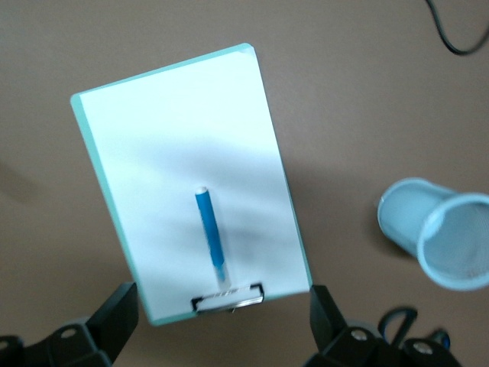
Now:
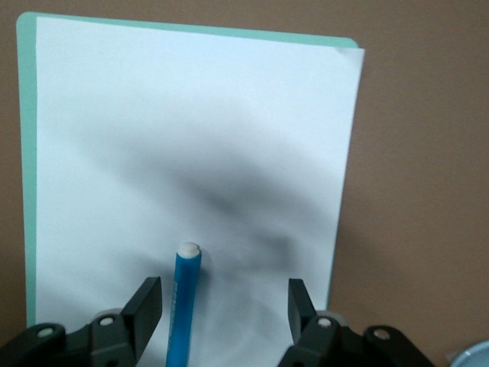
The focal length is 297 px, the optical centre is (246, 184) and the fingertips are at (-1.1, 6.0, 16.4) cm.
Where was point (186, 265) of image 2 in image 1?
[202, 198]
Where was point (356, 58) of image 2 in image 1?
[251, 52]
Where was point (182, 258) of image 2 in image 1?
[199, 195]
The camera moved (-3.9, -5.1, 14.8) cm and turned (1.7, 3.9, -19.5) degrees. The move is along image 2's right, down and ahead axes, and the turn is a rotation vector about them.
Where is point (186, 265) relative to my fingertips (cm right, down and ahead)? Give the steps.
In image 1: (202, 198)
Lens distortion: small
With the camera's turn undone = (202, 198) rotated by (-1.7, -3.9, 19.5) degrees = (178, 188)
Parallax in y = 188 - 265 = -77 px
Pixels from centre = 188 - 184 = 4 px
Depth = (focal length * move down - pixels from centre * move ahead) / parallax = (297 * (-5.1) - 4 * 14.8) / (-77) = (-1514.7 - 59.2) / (-77) = -1573.9 / (-77) = 20.4 cm
Right of the camera = (x - centre x) * depth / focal length = (186 - 246) * 20.4 / 297 = -4.1 cm
Down from the camera = (y - centre y) * depth / focal length = (265 - 184) * 20.4 / 297 = 5.6 cm
Offset = (right, down, depth) - fingertips = (-4.1, 5.6, 20.4) - (-1.1, 6.0, 16.4) = (-3.0, -0.4, 4.0) cm
Between the fingers? no
